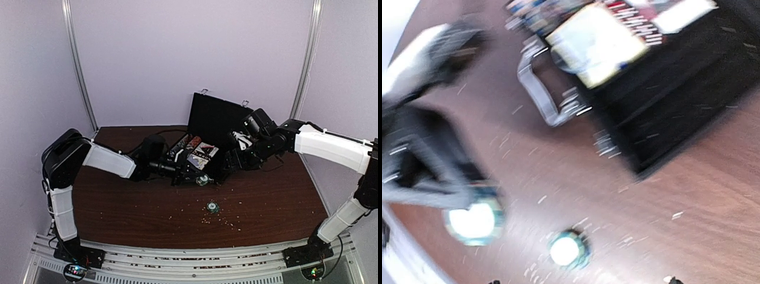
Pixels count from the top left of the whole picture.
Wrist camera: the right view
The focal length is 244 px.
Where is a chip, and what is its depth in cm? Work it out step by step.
Location: (567, 249)
Edge pixels: (549, 248), (590, 248)
Size in pixels = 590 − 549 = 41 px
Actual size ≈ 4.4 cm
Depth = focal length × actual size ÷ size in pixels = 244 × 4.4 ÷ 41 = 26.2 cm
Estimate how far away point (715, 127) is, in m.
0.215
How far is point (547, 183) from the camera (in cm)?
27.4
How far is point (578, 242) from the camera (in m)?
0.244
